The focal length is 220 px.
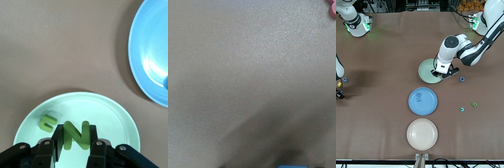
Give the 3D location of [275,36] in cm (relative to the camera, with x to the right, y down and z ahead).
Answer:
(1.5, -3.0, 14.0)

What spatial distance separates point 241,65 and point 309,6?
5.7 centimetres

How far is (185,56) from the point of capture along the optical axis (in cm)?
14.8

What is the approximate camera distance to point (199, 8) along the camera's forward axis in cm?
14.5

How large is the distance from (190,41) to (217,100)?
0.04m

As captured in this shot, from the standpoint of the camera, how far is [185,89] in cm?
14.9

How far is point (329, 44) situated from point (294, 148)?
74 millimetres

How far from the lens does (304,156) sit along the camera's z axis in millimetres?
142

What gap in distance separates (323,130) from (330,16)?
75 mm

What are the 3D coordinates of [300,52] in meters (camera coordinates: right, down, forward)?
(0.032, -0.021, 0.139)

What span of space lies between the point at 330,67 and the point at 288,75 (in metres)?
0.03

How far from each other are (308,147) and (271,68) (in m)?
0.06

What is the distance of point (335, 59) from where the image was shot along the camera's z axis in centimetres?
13.6

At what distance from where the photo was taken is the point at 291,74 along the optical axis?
0.14m

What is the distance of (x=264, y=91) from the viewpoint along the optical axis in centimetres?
14.3

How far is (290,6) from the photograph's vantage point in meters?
0.14

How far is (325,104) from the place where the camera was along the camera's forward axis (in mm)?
139

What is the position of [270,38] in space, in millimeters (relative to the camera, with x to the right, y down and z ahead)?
(13, -29, 140)
